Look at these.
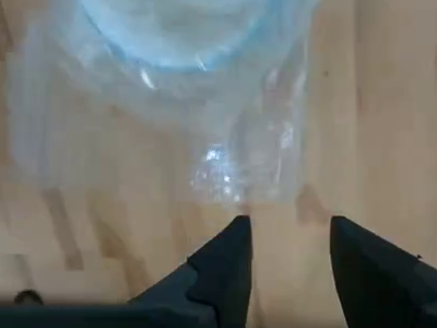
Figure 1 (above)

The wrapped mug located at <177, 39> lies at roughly 23.9 centimetres from the camera.
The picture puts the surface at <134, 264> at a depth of 31.9 centimetres.
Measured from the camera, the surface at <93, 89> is 27.4 centimetres away.
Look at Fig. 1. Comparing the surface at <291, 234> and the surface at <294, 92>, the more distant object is the surface at <291, 234>.
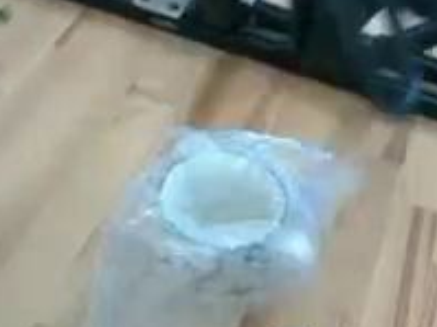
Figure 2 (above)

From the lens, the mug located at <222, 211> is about 48.9 centimetres away.
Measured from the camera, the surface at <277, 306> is 54.4 centimetres away.
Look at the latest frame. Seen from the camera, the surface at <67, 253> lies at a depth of 56.7 centimetres.
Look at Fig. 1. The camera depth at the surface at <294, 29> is 21.0 centimetres.
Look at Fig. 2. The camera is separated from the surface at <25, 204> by 59.7 centimetres.
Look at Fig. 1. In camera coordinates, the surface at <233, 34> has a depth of 22.4 centimetres.
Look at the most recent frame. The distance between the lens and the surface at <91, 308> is 53.6 centimetres.
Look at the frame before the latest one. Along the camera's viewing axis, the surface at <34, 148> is 31.3 centimetres out.
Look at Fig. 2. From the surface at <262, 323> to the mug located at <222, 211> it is 10.3 centimetres.
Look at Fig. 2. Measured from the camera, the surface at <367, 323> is 53.7 centimetres away.
